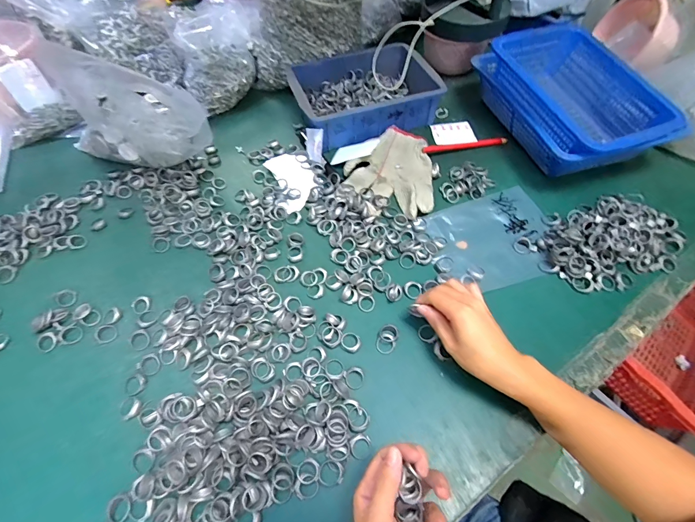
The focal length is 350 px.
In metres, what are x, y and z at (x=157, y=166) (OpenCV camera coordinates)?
(-0.307, -0.153, 0.559)

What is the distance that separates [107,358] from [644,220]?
0.722 m

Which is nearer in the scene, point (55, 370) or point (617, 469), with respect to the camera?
point (617, 469)

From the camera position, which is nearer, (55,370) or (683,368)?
(55,370)

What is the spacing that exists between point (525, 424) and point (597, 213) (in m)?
0.321

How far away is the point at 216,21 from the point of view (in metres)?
0.666

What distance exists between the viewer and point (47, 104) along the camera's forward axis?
61.5 centimetres

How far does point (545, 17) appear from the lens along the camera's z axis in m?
0.753

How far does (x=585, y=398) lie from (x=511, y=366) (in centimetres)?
8.0

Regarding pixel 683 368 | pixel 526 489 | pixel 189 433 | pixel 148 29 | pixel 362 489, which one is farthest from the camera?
pixel 683 368

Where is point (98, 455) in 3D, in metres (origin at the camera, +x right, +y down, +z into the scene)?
(-0.252, 0.197, 0.350)

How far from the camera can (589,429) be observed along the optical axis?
317 mm

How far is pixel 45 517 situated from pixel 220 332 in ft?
0.725

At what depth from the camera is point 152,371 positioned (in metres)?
0.394

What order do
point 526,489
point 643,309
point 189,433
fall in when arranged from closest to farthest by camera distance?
point 189,433 < point 643,309 < point 526,489

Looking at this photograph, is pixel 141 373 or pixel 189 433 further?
pixel 141 373

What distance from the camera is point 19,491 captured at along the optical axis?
1.089 ft

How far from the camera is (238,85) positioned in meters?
0.660

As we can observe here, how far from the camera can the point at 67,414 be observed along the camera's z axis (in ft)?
1.225

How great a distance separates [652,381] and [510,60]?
0.687m

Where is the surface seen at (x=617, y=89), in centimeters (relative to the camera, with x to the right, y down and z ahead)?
(45.6, -28.9, 58.3)

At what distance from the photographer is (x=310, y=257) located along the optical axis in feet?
1.570

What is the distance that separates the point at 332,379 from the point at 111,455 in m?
0.234
